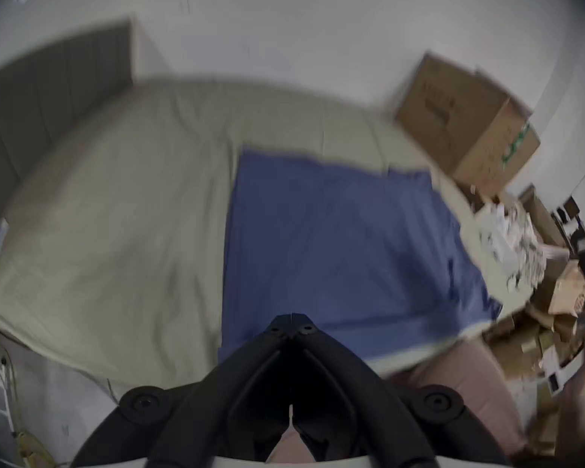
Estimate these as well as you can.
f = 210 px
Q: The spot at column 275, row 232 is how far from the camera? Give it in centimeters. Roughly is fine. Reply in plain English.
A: The spot at column 275, row 232 sits about 33 centimetres away.
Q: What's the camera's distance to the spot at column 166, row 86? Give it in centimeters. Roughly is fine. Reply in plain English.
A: It's roughly 55 centimetres from the lens.
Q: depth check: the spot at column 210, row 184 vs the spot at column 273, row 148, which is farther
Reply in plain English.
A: Farther: the spot at column 273, row 148
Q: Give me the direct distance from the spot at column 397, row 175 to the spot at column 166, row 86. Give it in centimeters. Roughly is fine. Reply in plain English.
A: That's roughly 83 centimetres.
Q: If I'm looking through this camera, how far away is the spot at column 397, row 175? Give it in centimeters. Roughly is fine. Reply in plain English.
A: 54 centimetres.
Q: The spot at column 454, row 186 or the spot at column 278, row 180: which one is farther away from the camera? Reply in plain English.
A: The spot at column 454, row 186.
